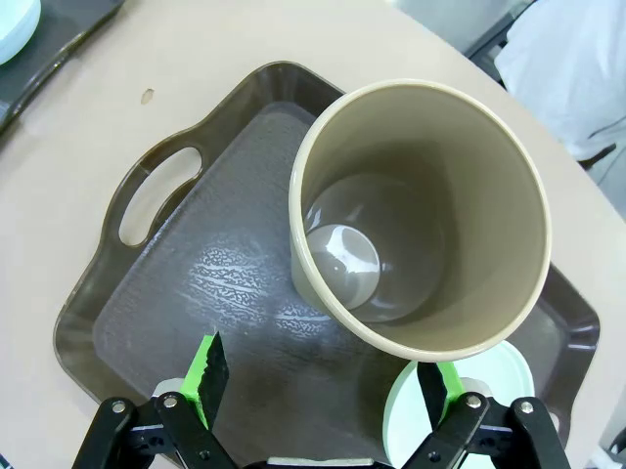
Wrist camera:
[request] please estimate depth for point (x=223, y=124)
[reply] Its depth is about 9.9 in.
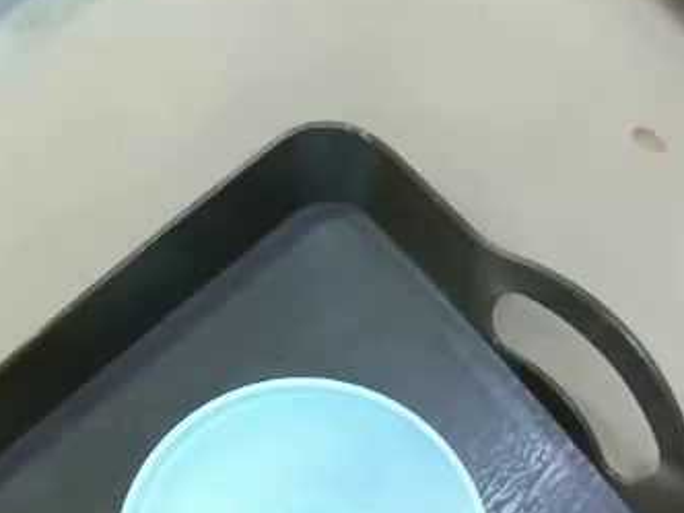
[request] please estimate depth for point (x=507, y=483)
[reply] Its depth is about 10.2 in.
